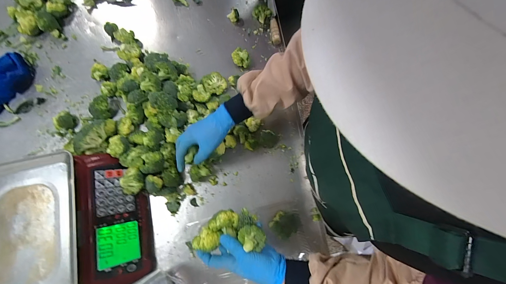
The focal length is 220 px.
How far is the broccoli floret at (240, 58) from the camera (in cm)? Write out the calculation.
Edge pixels: (240, 47), (240, 67)
Real size ≈ 6.2 cm
Apparent size = 67 - 47 = 20 px
Distance from the camera = focal length × real size / apparent size = 220 × 6.2 / 20 = 68.2 cm
